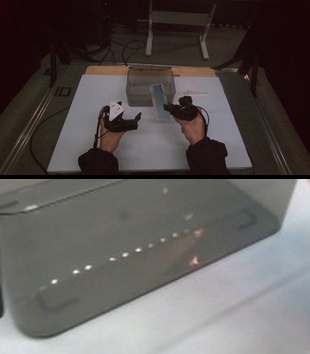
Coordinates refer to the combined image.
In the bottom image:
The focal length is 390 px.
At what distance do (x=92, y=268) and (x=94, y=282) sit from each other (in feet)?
0.041

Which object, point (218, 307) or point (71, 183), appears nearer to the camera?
point (218, 307)

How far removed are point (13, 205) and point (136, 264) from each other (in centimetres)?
15.4

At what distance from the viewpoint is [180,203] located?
0.753ft

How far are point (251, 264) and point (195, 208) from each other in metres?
0.079

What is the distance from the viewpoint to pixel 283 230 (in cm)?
32.5

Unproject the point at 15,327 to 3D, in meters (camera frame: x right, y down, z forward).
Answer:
(-0.088, 0.038, 0.249)

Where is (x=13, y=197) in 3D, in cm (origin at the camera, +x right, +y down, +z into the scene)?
(-12.6, -6.1, 34.2)

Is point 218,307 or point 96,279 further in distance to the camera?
point 218,307

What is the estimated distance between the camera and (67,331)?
249 mm

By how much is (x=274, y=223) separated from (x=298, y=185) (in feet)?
0.290

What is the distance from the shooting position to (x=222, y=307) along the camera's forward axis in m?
0.266

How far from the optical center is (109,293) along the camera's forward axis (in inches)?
9.71

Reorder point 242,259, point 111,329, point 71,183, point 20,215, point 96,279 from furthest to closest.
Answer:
1. point 71,183
2. point 242,259
3. point 111,329
4. point 96,279
5. point 20,215

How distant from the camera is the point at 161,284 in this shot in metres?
0.273

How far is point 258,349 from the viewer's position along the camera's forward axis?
24.5cm

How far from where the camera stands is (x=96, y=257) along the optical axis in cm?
21.9
